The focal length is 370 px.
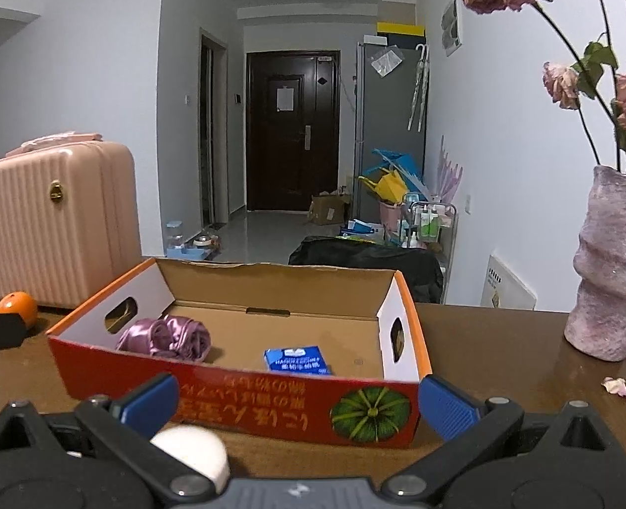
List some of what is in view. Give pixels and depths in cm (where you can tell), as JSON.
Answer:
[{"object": "bumpy pink vase", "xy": [619, 269]}, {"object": "open cardboard box", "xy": [239, 401], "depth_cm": 25.5}, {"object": "small blue tissue packet", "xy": [296, 361], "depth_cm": 33.0}, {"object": "shiny purple cloth", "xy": [167, 338], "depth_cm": 31.5}]

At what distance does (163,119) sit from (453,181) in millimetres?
2115

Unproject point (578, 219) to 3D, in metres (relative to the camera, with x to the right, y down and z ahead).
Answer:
(0.668, -0.105, 0.754)

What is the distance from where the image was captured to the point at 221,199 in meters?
3.922

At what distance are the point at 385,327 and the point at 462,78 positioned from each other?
5.995 ft

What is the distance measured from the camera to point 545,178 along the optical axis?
3.042 ft

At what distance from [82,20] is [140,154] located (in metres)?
1.412

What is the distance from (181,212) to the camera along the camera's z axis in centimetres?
305.2

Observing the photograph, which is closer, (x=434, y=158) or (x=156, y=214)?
(x=434, y=158)

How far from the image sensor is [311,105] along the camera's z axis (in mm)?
4420

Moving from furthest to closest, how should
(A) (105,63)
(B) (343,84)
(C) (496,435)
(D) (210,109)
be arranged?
(B) (343,84) > (D) (210,109) > (A) (105,63) > (C) (496,435)

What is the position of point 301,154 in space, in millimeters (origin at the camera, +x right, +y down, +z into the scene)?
(-137, -1279, 4631)

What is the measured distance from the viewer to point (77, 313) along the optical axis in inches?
12.20

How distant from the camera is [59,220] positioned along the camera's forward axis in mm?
397

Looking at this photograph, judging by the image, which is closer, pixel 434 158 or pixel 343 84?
pixel 434 158

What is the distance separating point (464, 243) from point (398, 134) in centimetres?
138.1

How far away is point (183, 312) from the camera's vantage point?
473 millimetres

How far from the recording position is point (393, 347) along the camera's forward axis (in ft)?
1.191
